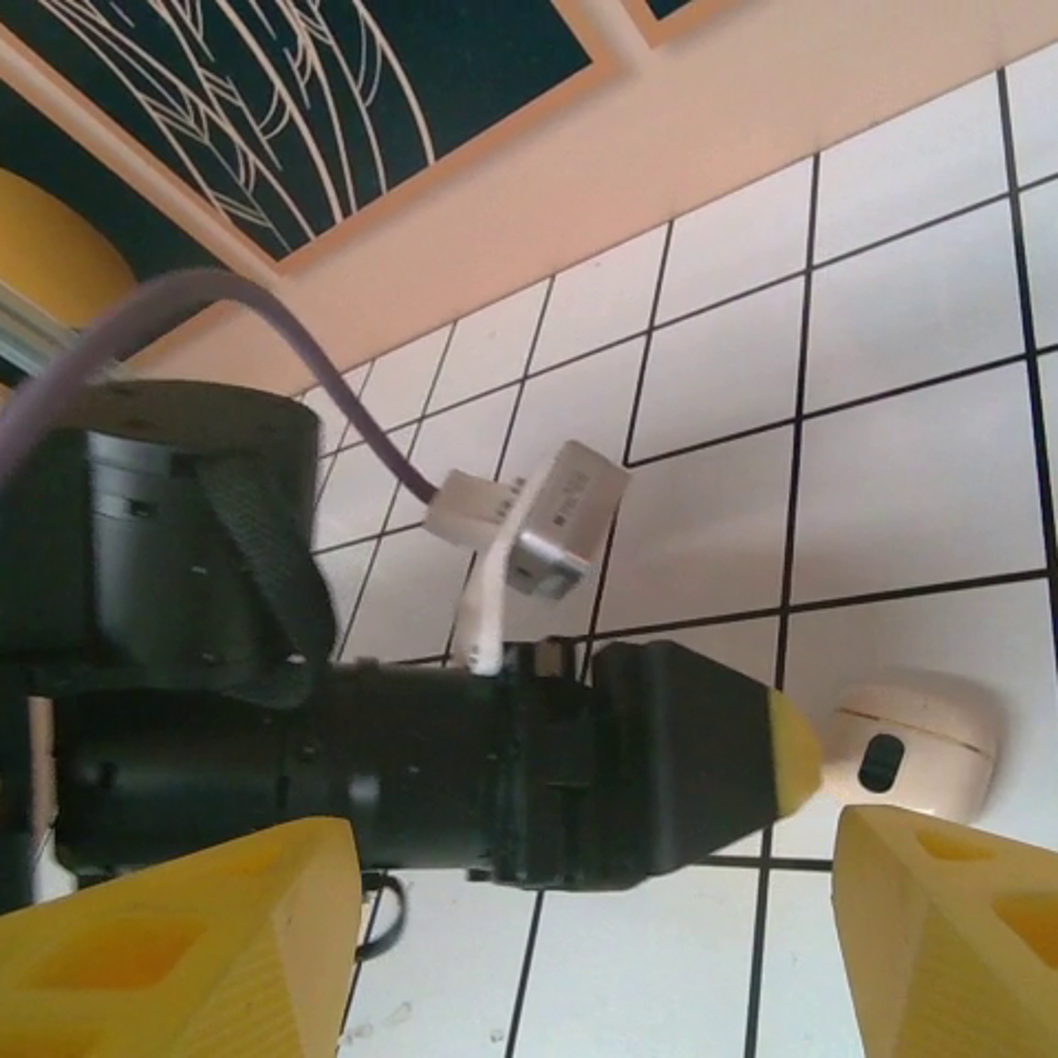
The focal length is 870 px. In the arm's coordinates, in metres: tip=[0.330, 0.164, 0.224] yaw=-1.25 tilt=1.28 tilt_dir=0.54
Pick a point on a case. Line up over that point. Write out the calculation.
Case: at (915, 746)
Going straight down, the gripper lands: below the picture
Offset right in the picture ≈ -0.006 m
Offset up in the picture ≈ 0.098 m
Picture right, in the arm's axes = (cos(yaw), sin(yaw)) = (cos(-1.25), sin(-1.25)) = (0.315, -0.949)
Picture up, in the arm's axes = (-sin(yaw), cos(yaw)) = (0.949, 0.315)
Move = offset right × picture right + offset up × picture up = -0.006 × (0.315, -0.949) + 0.098 × (0.949, 0.315) = (0.091, 0.037) m
Goal = tip + move = (0.330, 0.164) + (0.091, 0.037) = (0.421, 0.201) m
Distance to move = √(0.091² + 0.037²) = 0.098 m
Lined up to begin with (within 0.02 m)? 0.098 ≥ 0.02, so no
